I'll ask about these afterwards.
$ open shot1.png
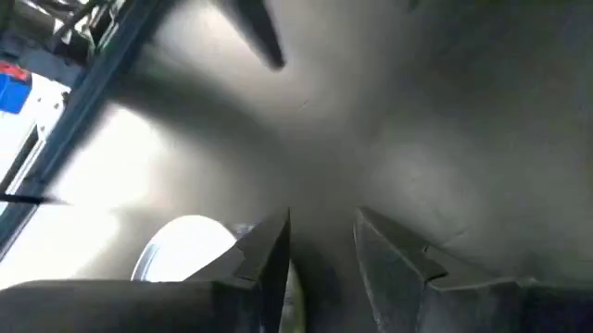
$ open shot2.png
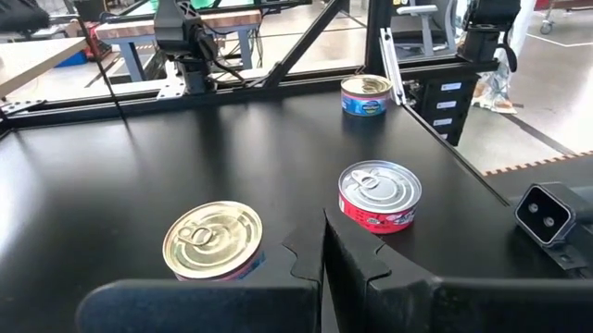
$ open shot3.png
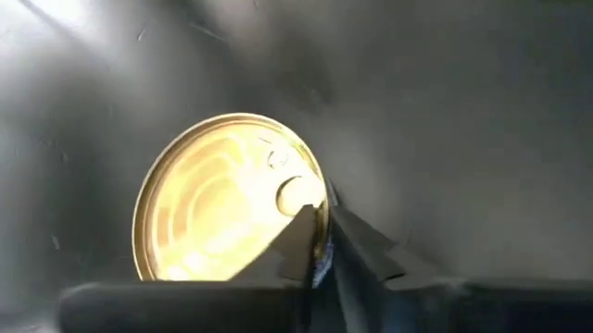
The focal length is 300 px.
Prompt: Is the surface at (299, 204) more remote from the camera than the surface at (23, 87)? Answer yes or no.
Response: no

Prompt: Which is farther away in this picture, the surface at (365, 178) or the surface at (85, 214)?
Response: the surface at (85, 214)

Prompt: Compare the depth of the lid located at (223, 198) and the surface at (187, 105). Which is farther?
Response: the surface at (187, 105)

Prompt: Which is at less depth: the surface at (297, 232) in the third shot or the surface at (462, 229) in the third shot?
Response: the surface at (297, 232) in the third shot

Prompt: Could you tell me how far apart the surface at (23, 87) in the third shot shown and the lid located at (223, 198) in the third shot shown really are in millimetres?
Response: 213 millimeters

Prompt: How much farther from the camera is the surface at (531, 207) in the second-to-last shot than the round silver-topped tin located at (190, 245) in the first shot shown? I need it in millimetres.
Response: 119 millimeters

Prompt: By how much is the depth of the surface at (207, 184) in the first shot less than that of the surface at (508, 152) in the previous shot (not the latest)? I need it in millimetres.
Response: 1606 millimeters

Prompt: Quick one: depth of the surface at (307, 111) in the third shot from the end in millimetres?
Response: 142 millimeters

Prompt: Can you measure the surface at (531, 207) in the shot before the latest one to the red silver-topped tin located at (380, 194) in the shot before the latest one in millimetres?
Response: 138 millimeters

